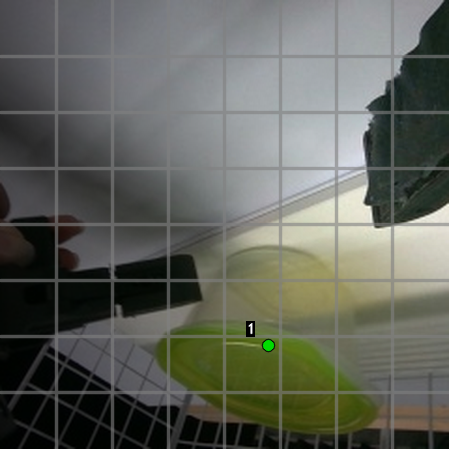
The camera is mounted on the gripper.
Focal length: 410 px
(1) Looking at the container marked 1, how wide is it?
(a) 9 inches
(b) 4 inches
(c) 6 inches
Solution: b
